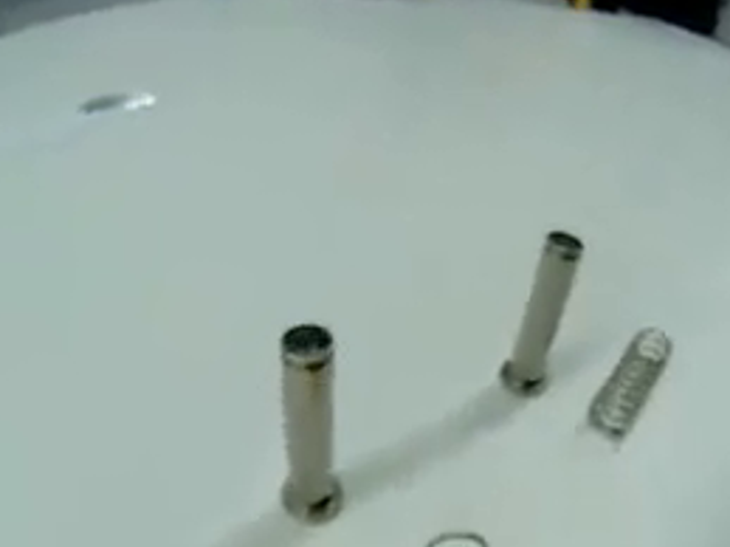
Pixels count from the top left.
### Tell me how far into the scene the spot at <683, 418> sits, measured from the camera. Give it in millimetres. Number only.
190

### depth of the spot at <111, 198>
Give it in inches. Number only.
11.8

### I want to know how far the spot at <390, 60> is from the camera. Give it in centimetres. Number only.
55.5

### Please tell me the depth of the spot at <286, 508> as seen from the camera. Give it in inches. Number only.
6.1

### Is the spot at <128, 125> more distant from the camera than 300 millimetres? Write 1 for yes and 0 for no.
1

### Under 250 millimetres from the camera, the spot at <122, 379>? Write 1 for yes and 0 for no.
1

